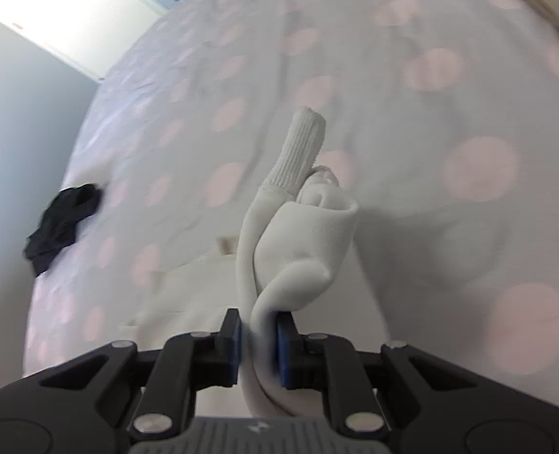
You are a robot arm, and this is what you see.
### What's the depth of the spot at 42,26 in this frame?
186 cm.

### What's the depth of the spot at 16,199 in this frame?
161 cm.

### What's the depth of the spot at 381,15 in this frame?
45 cm.

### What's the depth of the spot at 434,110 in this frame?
34 cm.

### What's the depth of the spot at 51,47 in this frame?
204 cm.

